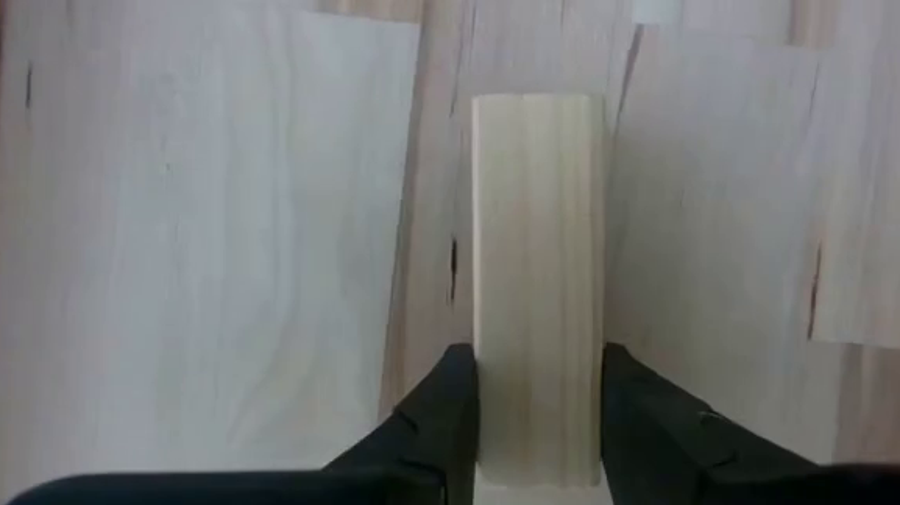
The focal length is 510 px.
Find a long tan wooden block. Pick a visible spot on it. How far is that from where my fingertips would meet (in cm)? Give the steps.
Where the fingertips would meet: at (533, 374), depth: about 11.0 cm
Long tan wooden block: at (538, 131), depth: about 9.0 cm
Ahead = object depth - fingertip depth = 9.0 - 11.0 = -2.0 cm
Right of the fingertips: about -0.1 cm
Down from the fingertips: about -4.7 cm
Straight-line distance = sqrt(ahead^2 + right^2 + down^2) = sqrt((-2.0)^2 + (-0.1)^2 + (-4.7)^2) = 5.1 cm
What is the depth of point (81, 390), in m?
0.11
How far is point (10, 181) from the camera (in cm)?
10.3
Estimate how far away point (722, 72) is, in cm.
10.2
